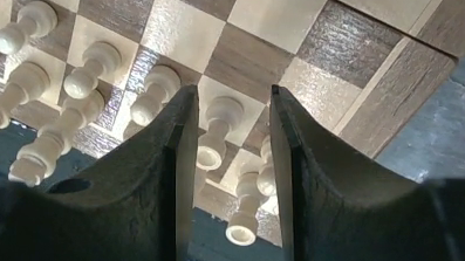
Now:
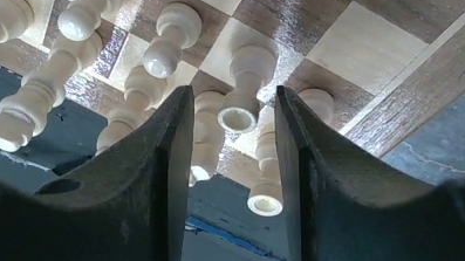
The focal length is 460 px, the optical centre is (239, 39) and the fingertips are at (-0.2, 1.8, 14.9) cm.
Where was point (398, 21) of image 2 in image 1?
[334, 71]
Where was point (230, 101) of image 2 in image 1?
[203, 142]
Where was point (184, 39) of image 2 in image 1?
[164, 94]
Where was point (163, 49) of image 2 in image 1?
[145, 103]
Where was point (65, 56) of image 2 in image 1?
[73, 113]
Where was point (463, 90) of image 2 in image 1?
[399, 127]
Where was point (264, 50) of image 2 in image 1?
[231, 100]
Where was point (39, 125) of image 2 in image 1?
[49, 168]
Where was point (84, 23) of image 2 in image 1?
[84, 84]
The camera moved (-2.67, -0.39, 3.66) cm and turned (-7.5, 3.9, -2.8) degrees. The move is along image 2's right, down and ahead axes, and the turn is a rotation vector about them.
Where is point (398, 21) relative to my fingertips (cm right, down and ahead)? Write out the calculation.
Match in image 1: (334, 71)
Lens distortion: small
Corrected for the turn = (334, 71) rotated by (7.5, -3.9, 2.8) degrees = (301, 14)
Parallax in x = 301 − 398 = -97 px
Pixels from centre = 301 − 239 = 62 px
Depth = (focal length × move right − pixels from centre × move ahead) ÷ parallax = (460 × (-2.67) − 62 × 3.66) ÷ (-97) = (-1228.2 − 226.92) ÷ (-97) = -1455.12 ÷ (-97) = 15.0 cm
Right of the camera = (x − centre x) × depth ÷ focal length = (398 − 239) × 15.0 ÷ 460 = 5.2 cm
Down from the camera = (y − centre y) × depth ÷ focal length = (21 − 39) × 15.0 ÷ 460 = -0.6 cm
From the fingertips = (right, down, depth) − fingertips = (5.2, -0.6, 15.0) − (-0.2, 1.8, 14.9) = (5.4, -2.4, 0.1) cm
Would closing now pinch that exact spot? no
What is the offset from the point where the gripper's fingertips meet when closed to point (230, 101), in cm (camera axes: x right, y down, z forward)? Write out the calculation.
Match in image 1: (203, 142)
Lens distortion: small
Corrected for the turn = (203, 142) rotated by (7.5, -3.9, 2.8) degrees = (169, 78)
Parallax in x = 169 − 230 = -61 px
Pixels from centre = 169 − 239 = -70 px
Depth = (focal length × move right − pixels from centre × move ahead) ÷ parallax = (460 × (-2.67) − (-70) × 3.66) ÷ (-61) = (-1228.2 − (-256.2)) ÷ (-61) = -972 ÷ (-61) = 15.9 cm
Right of the camera = (x − centre x) × depth ÷ focal length = (230 − 239) × 15.9 ÷ 460 = -0.3 cm
Down from the camera = (y − centre y) × depth ÷ focal length = (101 − 39) × 15.9 ÷ 460 = 2.1 cm
From the fingertips = (right, down, depth) − fingertips = (-0.3, 2.1, 15.9) − (-0.2, 1.8, 14.9) = (-0.1, 0.3, 1.0) cm
Would closing now pinch that exact spot? maybe
